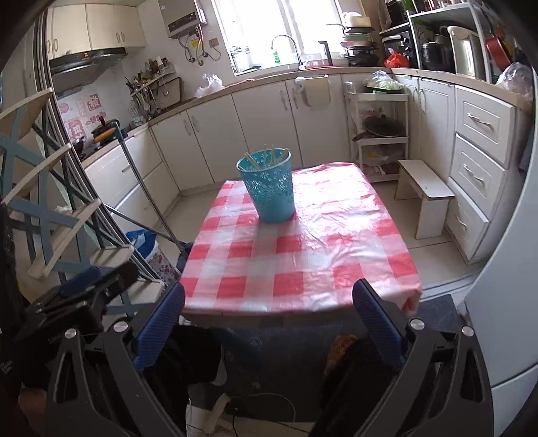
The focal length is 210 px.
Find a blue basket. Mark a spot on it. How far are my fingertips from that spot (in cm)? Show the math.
Where the fingertips would meet: at (271, 282), depth ~ 12.9 cm
Blue basket: at (269, 188), depth ~ 46.0 cm
Forward = object depth - fingertip depth = 46.0 - 12.9 = 33.1 cm
Right of the fingertips ~ -0.2 cm
Down from the fingertips ~ -12.0 cm
Distance = sqrt(forward**2 + right**2 + down**2) = sqrt(33.1**2 + (-0.2)**2 + (-12.0)**2) = 35.2 cm
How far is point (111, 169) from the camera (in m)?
1.013
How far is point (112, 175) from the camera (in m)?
1.032
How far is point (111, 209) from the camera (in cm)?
73.0
